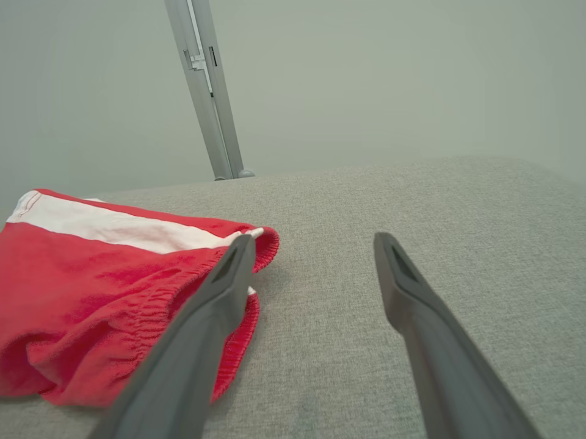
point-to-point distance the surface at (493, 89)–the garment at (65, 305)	78 centimeters
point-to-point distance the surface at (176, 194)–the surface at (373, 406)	31 centimeters
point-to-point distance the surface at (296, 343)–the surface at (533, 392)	12 centimeters
